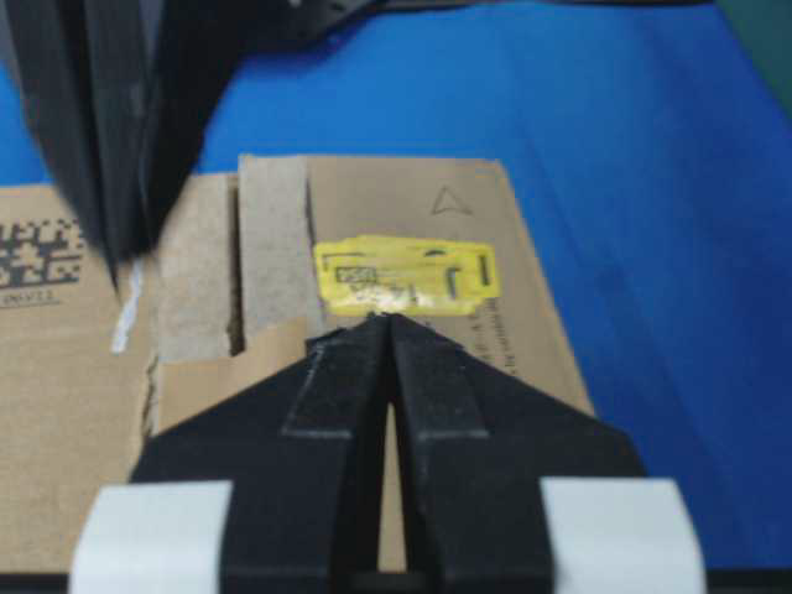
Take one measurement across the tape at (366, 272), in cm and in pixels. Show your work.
Real span: about 6.2 cm
Opposite edges: (317, 276), (498, 274)
Apparent span = sqrt((498 - 317)^2 + (276 - 274)^2) = 181 px
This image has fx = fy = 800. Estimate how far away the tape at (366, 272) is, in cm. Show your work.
Distance = focal length * real span / apparent span = 800 * 6.2 / 181 = 27.4 cm
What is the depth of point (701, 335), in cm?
39.4
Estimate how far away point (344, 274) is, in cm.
26.6
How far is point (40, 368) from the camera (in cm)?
24.3
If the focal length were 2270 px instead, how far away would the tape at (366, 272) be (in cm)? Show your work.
Distance = focal length * real span / apparent span = 2270 * 6.2 / 181 = 77.8 cm
